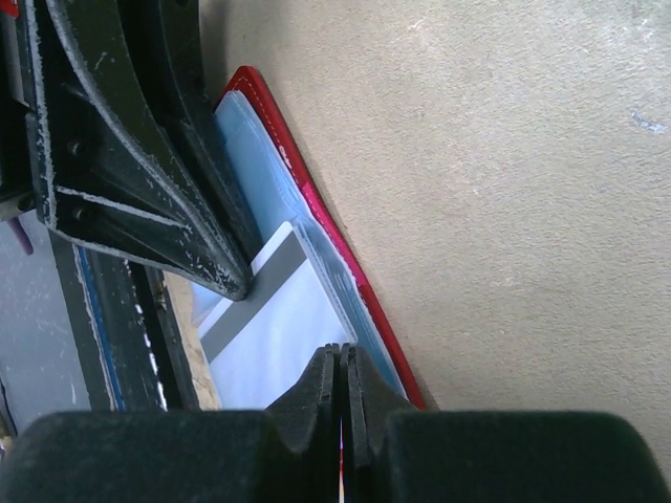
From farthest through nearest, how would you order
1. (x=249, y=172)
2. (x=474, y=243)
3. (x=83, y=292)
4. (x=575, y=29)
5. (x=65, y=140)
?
(x=83, y=292), (x=249, y=172), (x=65, y=140), (x=474, y=243), (x=575, y=29)

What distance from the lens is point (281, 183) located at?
176mm

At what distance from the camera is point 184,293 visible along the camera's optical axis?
9.90 inches

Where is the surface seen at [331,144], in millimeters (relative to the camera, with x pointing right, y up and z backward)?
(-1, 39, -167)

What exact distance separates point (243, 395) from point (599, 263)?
0.149 meters

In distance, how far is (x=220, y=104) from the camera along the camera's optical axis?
0.192 metres

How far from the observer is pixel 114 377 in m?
0.316

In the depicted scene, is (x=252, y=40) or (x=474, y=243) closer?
(x=474, y=243)

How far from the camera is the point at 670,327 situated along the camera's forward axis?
104mm

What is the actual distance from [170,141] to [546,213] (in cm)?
12.7

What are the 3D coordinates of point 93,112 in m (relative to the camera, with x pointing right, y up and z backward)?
(-0.086, 0.050, -0.164)

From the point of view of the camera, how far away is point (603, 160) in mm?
110

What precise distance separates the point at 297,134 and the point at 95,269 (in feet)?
0.702

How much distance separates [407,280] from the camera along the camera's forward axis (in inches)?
5.98

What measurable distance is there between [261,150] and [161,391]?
0.177 m

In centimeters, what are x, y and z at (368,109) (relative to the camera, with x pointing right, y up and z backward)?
(1.1, 4.8, -15.4)

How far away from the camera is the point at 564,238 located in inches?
4.63

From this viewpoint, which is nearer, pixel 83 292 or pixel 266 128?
pixel 266 128

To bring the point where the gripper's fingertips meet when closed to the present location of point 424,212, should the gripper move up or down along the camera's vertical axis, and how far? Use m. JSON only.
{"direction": "up", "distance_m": 0.041}

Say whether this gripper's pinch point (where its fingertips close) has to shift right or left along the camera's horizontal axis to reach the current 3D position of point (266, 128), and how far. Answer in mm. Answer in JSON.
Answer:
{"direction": "left", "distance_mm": 29}

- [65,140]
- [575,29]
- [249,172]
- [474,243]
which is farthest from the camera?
[249,172]

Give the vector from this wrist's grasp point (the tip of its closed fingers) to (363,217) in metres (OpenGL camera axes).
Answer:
(0.008, 0.040, -0.013)

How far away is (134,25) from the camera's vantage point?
16.3 cm

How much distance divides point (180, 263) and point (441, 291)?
0.105 m

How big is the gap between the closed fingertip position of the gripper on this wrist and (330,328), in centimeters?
1.5

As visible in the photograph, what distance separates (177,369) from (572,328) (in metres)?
0.222

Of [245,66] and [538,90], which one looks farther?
[245,66]
